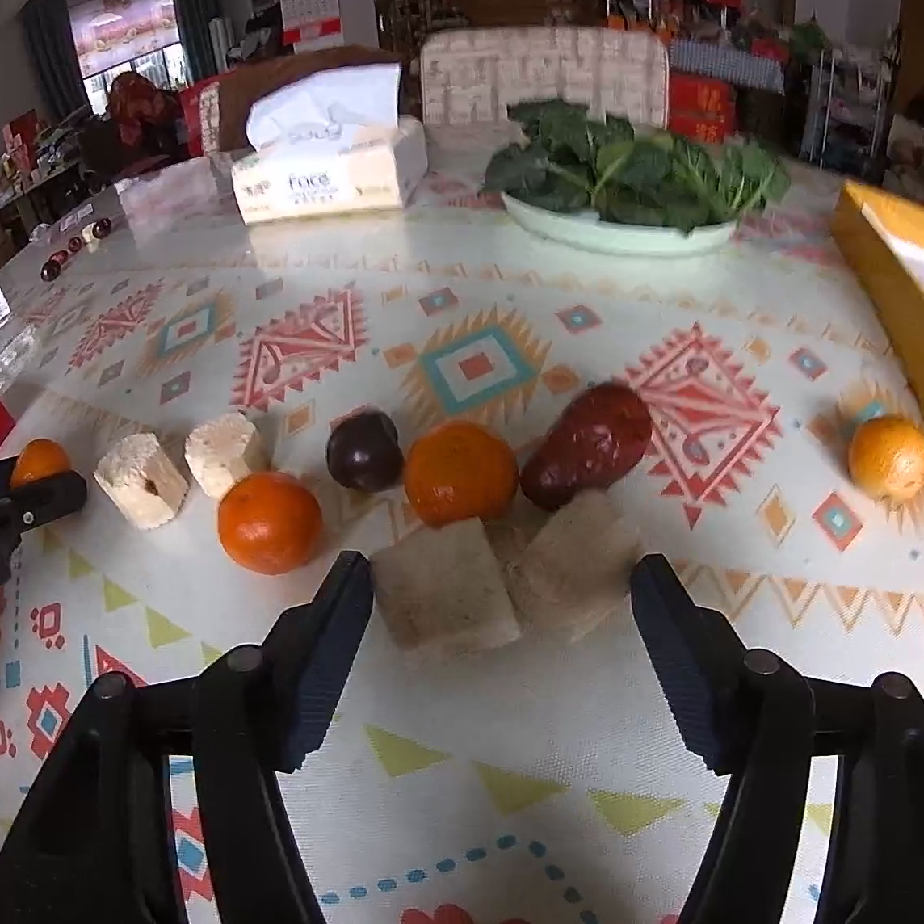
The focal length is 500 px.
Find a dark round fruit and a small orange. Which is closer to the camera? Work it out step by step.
Dark round fruit: pixel (363, 450), depth: about 15.4 cm
Small orange: pixel (889, 456), depth: about 13.1 cm
Comparison: 13.1 < 15.4
Closer: small orange
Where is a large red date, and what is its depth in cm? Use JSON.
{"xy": [588, 443], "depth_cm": 14.0}
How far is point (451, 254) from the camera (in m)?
0.280
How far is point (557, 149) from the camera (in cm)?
26.7
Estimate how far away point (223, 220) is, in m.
0.374
